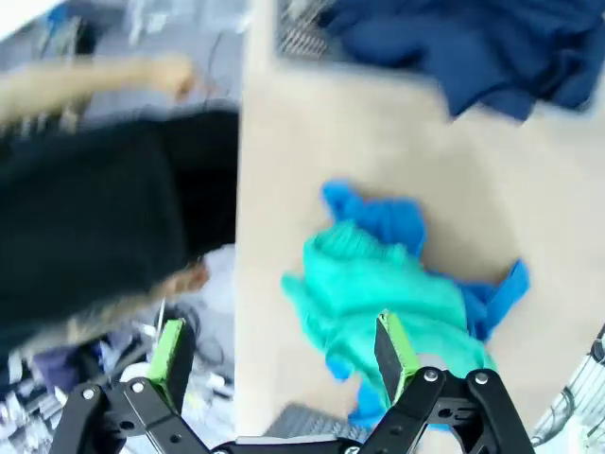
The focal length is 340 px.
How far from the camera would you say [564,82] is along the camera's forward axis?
8.21 inches

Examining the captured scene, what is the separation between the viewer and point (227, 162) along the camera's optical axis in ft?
2.300

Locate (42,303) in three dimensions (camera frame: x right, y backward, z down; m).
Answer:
(-0.396, -0.405, 0.113)

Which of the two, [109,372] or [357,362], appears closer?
[357,362]

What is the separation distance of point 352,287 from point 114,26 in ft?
6.846

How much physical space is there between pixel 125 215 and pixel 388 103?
1.411ft

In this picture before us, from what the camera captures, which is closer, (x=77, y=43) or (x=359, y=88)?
(x=359, y=88)

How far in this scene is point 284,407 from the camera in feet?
2.086

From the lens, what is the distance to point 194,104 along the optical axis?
1.539 m

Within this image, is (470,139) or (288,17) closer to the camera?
(288,17)

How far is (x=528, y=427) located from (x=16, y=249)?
2.861 ft

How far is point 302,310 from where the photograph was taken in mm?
408

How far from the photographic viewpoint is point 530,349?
406 mm

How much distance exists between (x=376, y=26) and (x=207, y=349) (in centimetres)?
209.9

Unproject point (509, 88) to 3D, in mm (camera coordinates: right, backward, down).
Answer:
(166, -224, -113)

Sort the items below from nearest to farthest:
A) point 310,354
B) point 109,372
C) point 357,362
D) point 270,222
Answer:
1. point 357,362
2. point 270,222
3. point 310,354
4. point 109,372

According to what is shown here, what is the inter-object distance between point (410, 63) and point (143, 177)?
0.452 meters

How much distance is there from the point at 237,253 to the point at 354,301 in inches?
10.36

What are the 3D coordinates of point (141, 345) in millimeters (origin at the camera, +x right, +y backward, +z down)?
(-1232, -2318, 891)

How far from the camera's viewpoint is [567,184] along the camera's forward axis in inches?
12.90

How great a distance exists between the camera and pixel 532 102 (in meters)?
0.225

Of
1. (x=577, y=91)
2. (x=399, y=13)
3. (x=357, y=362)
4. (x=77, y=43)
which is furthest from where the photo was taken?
(x=77, y=43)

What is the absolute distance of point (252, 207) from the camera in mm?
508
